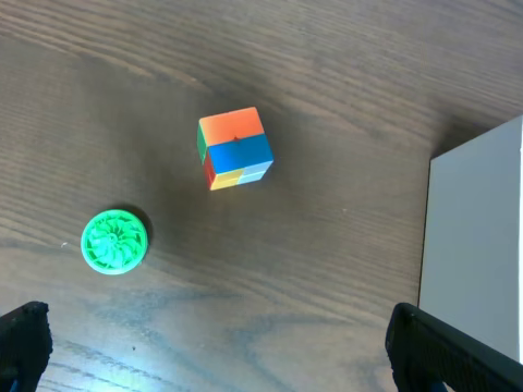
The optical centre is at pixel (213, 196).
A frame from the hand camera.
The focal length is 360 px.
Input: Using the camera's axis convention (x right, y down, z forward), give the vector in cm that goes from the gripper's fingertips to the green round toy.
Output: -7.7, -0.1, 18.5
